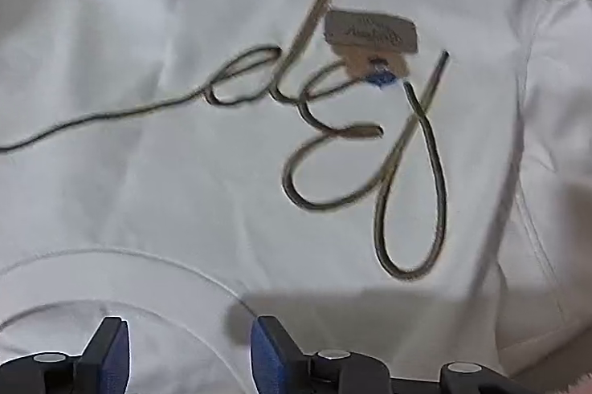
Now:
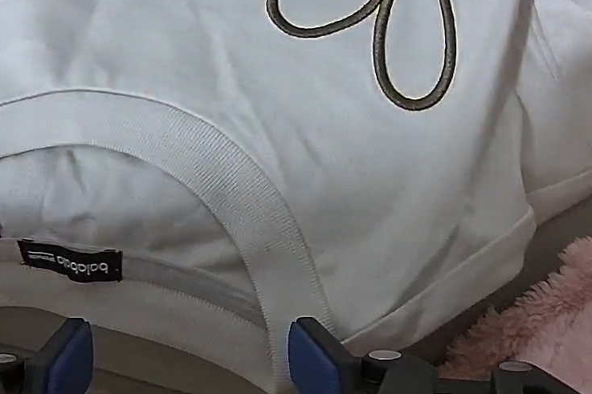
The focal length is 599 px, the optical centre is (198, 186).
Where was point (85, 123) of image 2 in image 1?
[116, 282]
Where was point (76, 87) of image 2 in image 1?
[109, 247]
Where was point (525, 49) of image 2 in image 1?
[508, 220]
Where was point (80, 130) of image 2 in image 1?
[112, 288]
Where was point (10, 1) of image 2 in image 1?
[48, 155]
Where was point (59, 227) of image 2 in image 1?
hidden
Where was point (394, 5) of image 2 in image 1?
[395, 181]
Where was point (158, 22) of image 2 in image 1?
[184, 188]
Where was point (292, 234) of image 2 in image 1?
hidden
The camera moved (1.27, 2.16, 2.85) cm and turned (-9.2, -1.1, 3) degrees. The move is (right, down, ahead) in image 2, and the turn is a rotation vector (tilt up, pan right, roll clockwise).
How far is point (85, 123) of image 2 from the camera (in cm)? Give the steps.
Same point in image 1: (116, 282)
Lens distortion: small
Corrected for the turn = (116, 282) rotated by (9.2, 1.1, -3) degrees = (131, 189)
Parallax in y = 189 − 123 = 66 px
Pixels from centre = 189 − 186 = 3 px
Depth = (focal length × move down − pixels from centre × move ahead) ÷ parallax = (599 × 2.16 − 3 × 2.85) ÷ 66 = (1293.84 − 8.55) ÷ 66 = 1285.29 ÷ 66 = 19.5 cm
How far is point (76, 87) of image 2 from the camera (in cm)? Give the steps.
Same point in image 1: (109, 247)
Lens distortion: small
Corrected for the turn = (109, 247) rotated by (9.2, 1.1, -3) degrees = (122, 155)
Parallax in y = 155 − 87 = 68 px
Pixels from centre = 155 − 186 = -31 px
Depth = (focal length × move down − pixels from centre × move ahead) ÷ parallax = (599 × 2.16 − (-31) × 2.85) ÷ 68 = (1293.84 − (-88.35)) ÷ 68 = 1382.19 ÷ 68 = 20.3 cm
